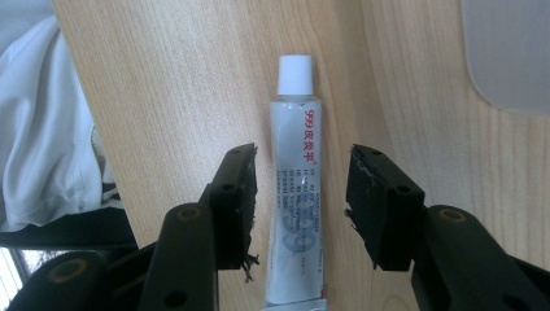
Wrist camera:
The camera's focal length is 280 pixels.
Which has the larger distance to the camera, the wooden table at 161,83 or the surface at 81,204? surface at 81,204
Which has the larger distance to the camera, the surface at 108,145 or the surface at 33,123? surface at 33,123
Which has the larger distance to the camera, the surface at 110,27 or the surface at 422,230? surface at 110,27
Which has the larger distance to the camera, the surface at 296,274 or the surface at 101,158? surface at 101,158
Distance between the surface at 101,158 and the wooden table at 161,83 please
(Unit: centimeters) 10.7
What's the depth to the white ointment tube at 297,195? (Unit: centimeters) 12.4
